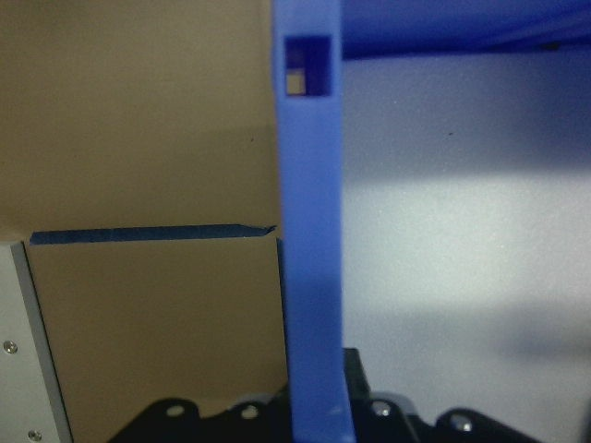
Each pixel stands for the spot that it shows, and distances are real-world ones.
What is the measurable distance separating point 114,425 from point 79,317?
0.098 metres

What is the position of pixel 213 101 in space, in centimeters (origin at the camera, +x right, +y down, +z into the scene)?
(-5.5, -7.8, 27.7)

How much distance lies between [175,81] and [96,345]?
0.207m

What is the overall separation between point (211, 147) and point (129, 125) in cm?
5.6

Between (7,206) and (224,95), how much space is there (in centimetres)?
17.5

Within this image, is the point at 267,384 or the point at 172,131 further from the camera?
the point at 267,384

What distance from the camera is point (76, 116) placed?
28.3 centimetres

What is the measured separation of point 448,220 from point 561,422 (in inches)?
7.44

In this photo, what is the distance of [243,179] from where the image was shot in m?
0.289

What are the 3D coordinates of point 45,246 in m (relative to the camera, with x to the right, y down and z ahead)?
(-0.182, 0.019, 0.307)

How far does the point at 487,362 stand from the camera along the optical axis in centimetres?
31.7

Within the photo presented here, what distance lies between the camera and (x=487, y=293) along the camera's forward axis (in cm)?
30.3

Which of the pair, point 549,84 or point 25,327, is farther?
point 25,327

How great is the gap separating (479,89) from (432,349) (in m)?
0.185

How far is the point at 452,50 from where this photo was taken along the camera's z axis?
261 millimetres

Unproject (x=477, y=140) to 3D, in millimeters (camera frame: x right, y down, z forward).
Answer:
(115, -52, 276)

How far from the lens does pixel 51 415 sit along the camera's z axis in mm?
338

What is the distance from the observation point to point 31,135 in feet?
0.944

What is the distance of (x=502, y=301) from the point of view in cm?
30.4

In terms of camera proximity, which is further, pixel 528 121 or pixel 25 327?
pixel 25 327

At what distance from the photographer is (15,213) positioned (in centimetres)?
30.2
